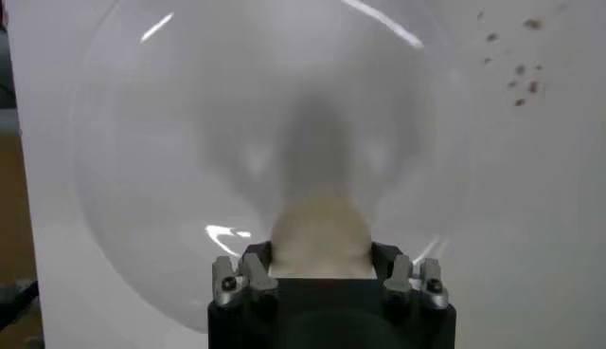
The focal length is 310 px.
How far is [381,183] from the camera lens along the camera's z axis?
0.27 m

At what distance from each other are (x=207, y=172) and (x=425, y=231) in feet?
0.65

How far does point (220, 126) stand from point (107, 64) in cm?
9.4

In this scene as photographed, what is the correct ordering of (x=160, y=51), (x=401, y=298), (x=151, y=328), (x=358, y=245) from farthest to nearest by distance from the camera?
(x=151, y=328) > (x=160, y=51) > (x=358, y=245) > (x=401, y=298)

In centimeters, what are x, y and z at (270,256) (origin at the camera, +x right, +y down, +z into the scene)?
(-2.5, 5.7, 21.8)

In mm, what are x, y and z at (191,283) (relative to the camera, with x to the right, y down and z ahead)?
(-99, 92, 265)

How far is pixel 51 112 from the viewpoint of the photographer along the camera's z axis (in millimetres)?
252

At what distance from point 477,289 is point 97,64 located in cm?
37.4

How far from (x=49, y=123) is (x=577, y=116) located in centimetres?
45.8

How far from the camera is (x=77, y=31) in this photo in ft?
0.82

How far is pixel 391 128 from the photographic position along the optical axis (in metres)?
0.27

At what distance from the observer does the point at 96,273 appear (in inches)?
10.33

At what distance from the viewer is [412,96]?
0.27 m

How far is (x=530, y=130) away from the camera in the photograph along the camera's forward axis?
0.28m

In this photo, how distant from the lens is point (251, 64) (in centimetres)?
25.7

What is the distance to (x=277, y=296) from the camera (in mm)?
151

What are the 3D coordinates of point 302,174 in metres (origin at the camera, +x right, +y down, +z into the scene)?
(-0.003, -0.001, 0.267)

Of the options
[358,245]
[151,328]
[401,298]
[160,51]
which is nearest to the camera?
[401,298]

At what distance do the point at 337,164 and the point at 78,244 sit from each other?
0.23 meters

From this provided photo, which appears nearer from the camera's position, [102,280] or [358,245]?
[358,245]

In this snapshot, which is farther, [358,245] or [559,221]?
[559,221]

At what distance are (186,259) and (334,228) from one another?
0.14m

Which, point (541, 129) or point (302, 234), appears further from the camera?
point (541, 129)
